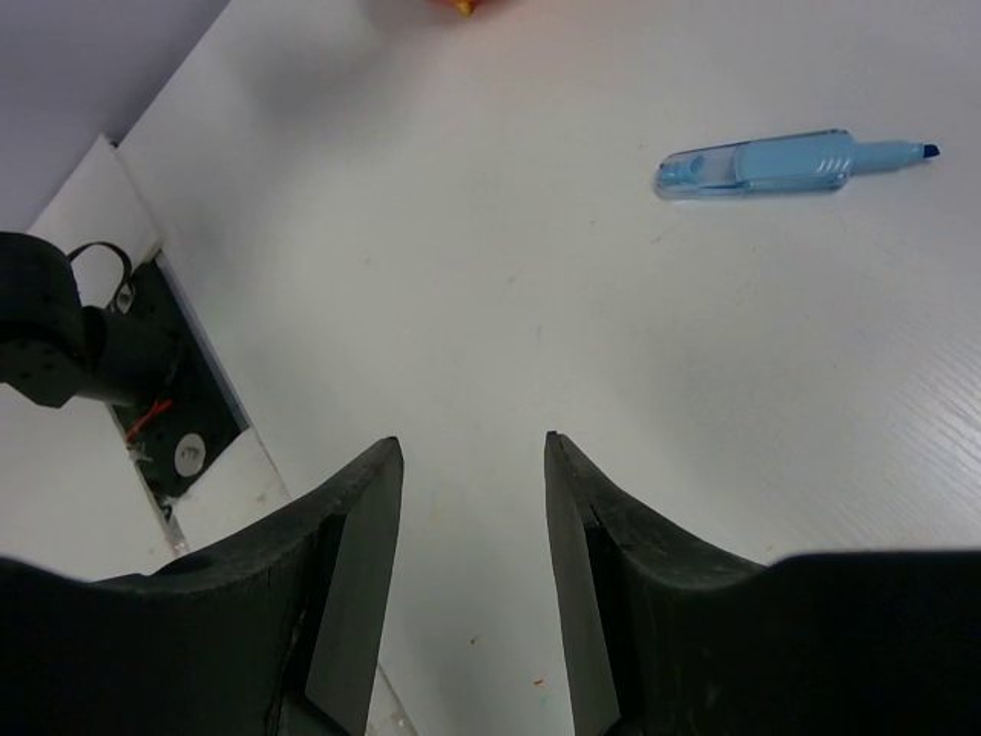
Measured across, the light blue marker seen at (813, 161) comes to 2.6 centimetres.
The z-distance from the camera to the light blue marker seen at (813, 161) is 26.3 centimetres.
